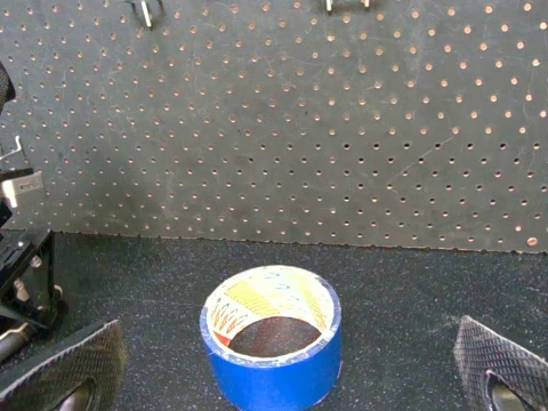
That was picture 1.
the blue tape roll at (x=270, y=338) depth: 28.5cm.
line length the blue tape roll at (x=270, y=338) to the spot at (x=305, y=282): 5.6cm.
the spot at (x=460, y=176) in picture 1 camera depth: 31.7cm.
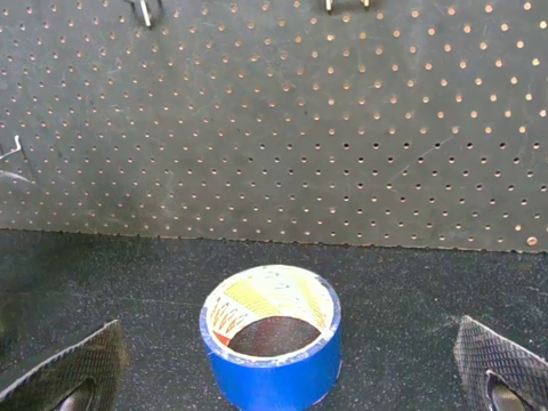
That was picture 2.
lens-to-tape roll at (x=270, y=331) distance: 28.9cm.
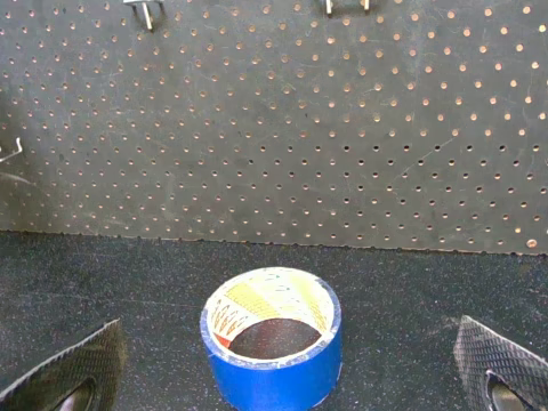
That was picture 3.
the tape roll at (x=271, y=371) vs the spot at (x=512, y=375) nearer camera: The spot at (x=512, y=375).
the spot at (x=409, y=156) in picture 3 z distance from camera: 32.0cm.
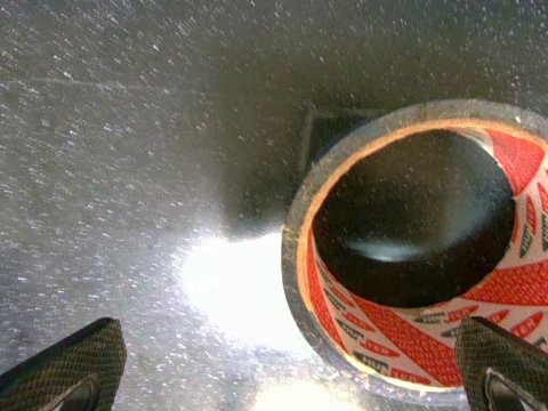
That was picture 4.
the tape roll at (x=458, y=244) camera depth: 14.7cm.
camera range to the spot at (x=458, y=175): 14.2cm.
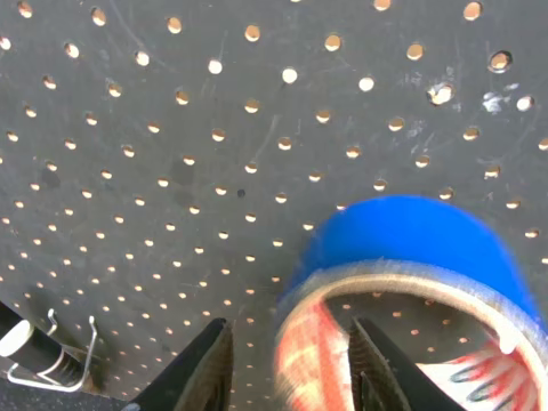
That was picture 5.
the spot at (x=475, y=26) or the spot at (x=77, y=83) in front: The spot at (x=475, y=26).
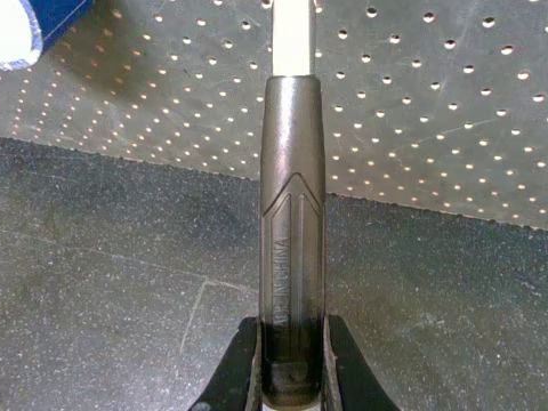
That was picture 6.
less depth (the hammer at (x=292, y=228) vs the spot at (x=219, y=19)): The hammer at (x=292, y=228).
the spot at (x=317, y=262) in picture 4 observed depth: 14.1cm.
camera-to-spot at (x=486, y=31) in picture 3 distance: 26.9cm.
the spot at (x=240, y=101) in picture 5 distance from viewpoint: 14.2cm.
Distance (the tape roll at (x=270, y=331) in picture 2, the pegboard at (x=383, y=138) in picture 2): 18.6cm.
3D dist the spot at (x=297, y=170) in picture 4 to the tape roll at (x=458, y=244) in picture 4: 7.2cm.
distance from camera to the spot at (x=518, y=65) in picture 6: 17.4cm.
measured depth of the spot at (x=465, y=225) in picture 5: 15.0cm.
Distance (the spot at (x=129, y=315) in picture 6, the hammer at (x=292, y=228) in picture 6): 26.2cm.
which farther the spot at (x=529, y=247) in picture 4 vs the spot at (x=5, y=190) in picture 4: The spot at (x=5, y=190) in picture 4.
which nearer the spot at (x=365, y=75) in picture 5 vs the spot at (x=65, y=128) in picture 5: The spot at (x=365, y=75) in picture 5.
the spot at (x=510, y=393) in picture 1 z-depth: 7.4cm.
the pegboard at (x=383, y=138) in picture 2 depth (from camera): 31.9cm.
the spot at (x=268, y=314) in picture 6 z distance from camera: 8.7cm.
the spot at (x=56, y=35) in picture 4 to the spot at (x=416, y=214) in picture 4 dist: 16.6cm.
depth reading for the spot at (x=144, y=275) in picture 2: 36.7cm.
